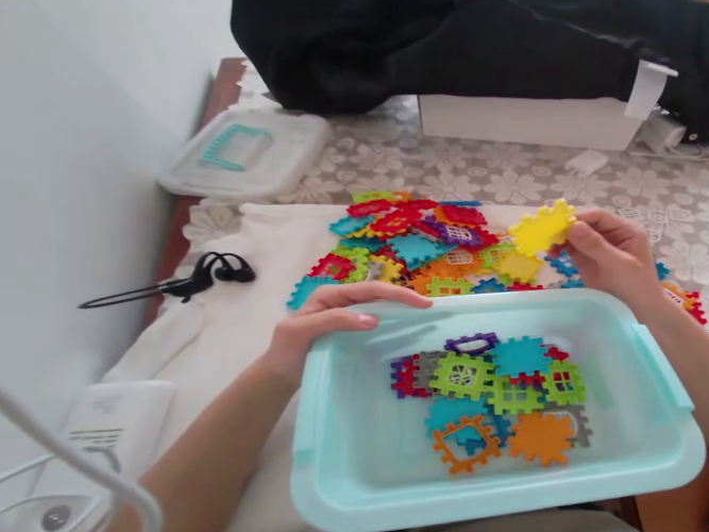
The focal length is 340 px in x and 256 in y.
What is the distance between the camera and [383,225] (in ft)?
1.354

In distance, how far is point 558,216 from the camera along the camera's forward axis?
222mm

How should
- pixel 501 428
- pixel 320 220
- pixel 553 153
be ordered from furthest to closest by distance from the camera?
1. pixel 553 153
2. pixel 320 220
3. pixel 501 428

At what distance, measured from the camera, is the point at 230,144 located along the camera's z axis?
62.7cm

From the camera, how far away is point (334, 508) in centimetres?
16.8

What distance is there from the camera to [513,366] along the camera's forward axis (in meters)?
0.265

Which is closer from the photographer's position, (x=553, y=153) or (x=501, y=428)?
(x=501, y=428)

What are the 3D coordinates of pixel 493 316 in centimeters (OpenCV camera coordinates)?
(11.5, 5.4, 26.7)

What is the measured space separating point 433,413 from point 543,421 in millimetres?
101

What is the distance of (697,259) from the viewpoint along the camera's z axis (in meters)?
0.335

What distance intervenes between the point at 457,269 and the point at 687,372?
264 mm

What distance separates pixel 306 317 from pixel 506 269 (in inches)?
9.67

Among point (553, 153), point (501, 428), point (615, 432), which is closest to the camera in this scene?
point (615, 432)

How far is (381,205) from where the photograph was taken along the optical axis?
1.454 feet

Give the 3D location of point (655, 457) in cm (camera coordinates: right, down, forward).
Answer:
(17.7, 15.5, 14.1)

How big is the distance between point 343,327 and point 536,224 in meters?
0.170

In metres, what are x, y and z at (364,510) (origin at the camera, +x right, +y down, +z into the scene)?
(0.002, 0.167, 0.163)

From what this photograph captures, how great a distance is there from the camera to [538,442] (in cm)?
22.5

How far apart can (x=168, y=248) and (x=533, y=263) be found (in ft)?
1.545

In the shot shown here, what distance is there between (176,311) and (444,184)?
1.290ft

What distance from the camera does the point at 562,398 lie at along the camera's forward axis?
0.244 m
